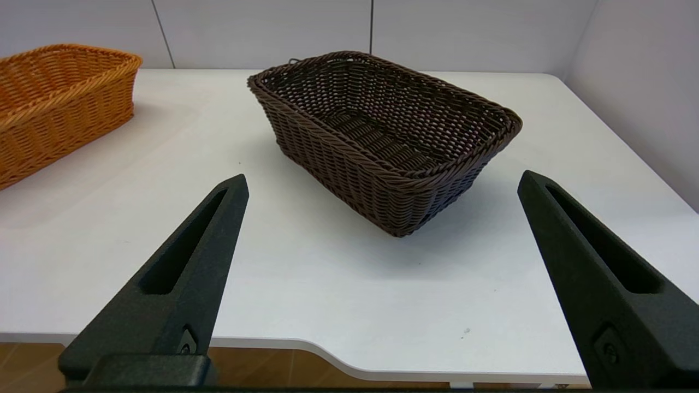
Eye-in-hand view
The camera sees the dark basket at (381, 137) at a depth of 18.7 in.
The distance between the lens and the orange basket at (51, 103) is 16.1 in.
Point (421, 44) is at a depth of 25.9 in.
